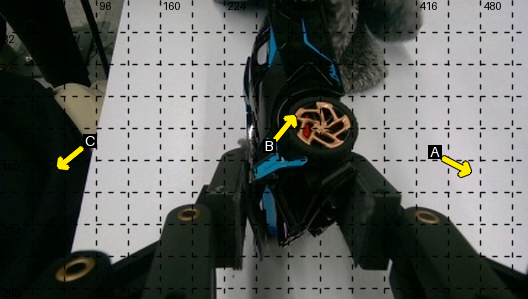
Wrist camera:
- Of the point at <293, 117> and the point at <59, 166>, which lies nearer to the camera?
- It's the point at <293, 117>.
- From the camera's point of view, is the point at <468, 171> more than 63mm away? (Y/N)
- Y
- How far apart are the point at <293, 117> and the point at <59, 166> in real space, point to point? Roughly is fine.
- About 236mm apart.
